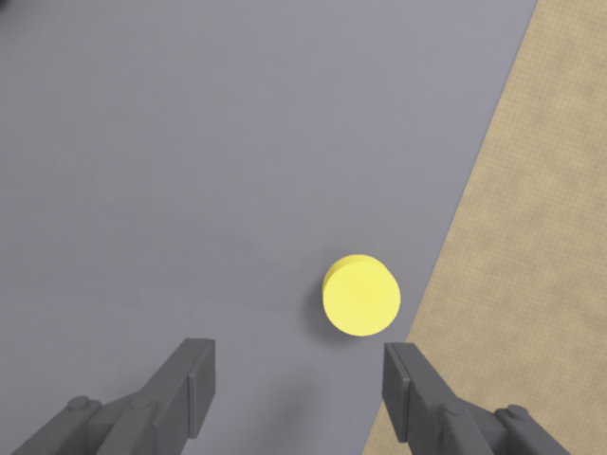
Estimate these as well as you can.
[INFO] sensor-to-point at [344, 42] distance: 17.3 cm
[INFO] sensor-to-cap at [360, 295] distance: 17.2 cm
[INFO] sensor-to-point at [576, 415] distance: 108.4 cm
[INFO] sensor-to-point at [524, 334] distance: 105.7 cm
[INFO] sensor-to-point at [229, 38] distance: 17.4 cm
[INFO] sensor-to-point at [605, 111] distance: 97.1 cm
